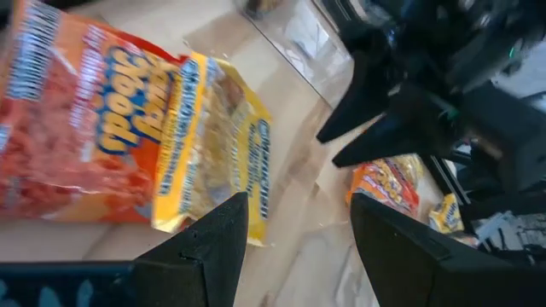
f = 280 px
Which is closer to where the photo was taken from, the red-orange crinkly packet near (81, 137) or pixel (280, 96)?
The red-orange crinkly packet near (81, 137) is nearer the lens.

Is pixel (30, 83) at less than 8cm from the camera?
no

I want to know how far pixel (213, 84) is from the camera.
20.3cm from the camera.

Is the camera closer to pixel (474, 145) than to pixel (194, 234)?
no

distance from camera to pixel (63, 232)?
Looks like 16.2cm.

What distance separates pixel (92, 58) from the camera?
Depth: 16.5cm.

